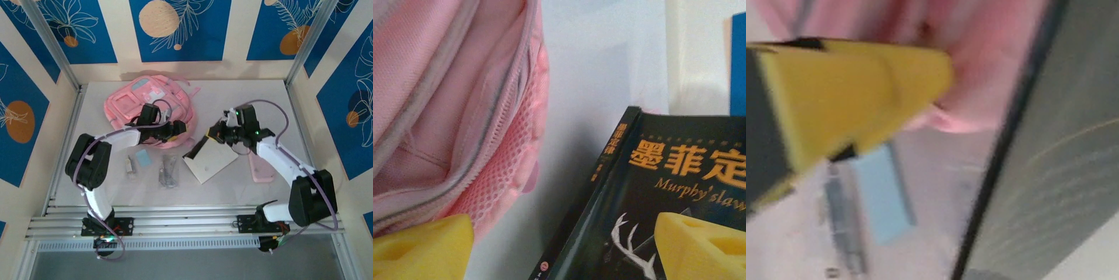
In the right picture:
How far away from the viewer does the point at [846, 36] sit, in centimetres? 32.2 cm from the camera.
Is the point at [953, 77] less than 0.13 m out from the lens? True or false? false
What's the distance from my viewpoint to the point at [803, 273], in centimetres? 53.4 cm.
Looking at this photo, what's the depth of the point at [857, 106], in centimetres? Looks like 16.7 cm.
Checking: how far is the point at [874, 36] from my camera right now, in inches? About 11.8 in from the camera.
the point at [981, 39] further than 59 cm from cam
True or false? false
